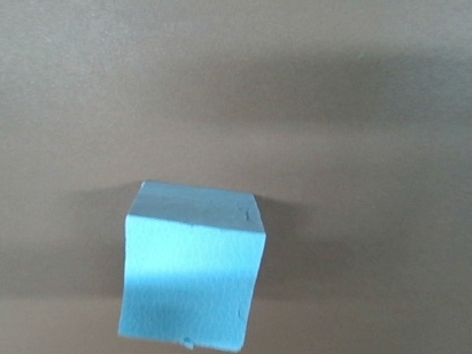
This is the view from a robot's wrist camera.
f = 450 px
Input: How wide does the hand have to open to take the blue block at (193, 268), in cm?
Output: I'd estimate 5.5 cm.
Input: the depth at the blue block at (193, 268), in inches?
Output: 7.3 in, roughly.
